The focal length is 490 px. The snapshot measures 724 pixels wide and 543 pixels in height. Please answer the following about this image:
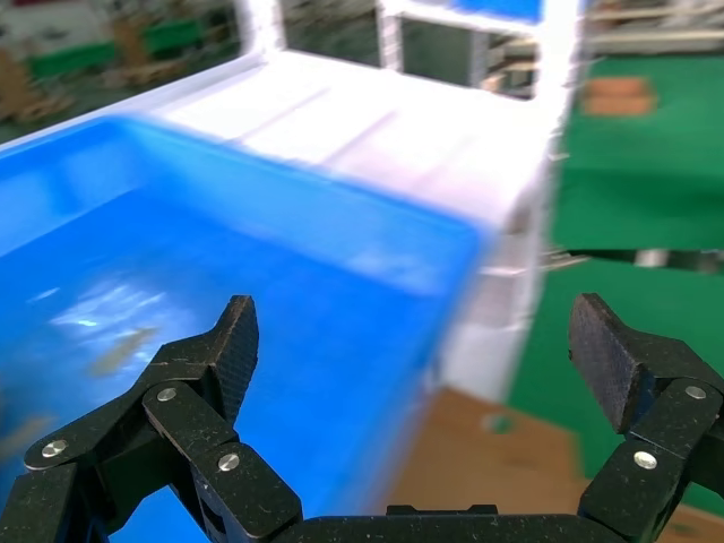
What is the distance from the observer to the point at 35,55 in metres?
2.737

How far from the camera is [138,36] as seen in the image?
2.962 metres

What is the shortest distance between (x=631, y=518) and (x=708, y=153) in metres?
1.366

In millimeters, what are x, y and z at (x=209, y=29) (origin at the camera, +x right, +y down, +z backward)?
(-963, -1535, -3161)

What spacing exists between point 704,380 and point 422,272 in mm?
255

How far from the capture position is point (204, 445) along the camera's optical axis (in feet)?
0.301

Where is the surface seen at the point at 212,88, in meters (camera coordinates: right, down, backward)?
(-0.208, -0.255, -0.694)

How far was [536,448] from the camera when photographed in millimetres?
477

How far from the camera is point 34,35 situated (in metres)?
2.715

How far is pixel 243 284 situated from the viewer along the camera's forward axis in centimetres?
35.9

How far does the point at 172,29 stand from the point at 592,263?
3.077 metres

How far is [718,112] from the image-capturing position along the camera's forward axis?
52.37 inches

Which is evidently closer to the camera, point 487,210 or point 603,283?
point 487,210

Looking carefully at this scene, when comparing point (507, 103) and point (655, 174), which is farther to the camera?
point (655, 174)

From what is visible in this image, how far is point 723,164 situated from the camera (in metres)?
1.095

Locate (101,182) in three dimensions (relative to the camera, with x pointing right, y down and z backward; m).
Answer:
(-0.221, -0.075, -0.424)

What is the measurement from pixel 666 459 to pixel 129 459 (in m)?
0.101

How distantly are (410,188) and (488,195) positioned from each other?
77mm

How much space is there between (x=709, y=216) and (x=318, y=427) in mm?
1255

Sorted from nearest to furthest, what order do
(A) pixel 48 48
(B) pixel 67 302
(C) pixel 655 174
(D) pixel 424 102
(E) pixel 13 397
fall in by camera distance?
1. (E) pixel 13 397
2. (B) pixel 67 302
3. (D) pixel 424 102
4. (C) pixel 655 174
5. (A) pixel 48 48

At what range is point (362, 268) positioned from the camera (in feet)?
1.243

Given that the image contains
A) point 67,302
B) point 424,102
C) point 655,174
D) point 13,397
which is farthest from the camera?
point 655,174

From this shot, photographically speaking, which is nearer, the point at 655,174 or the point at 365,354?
the point at 365,354
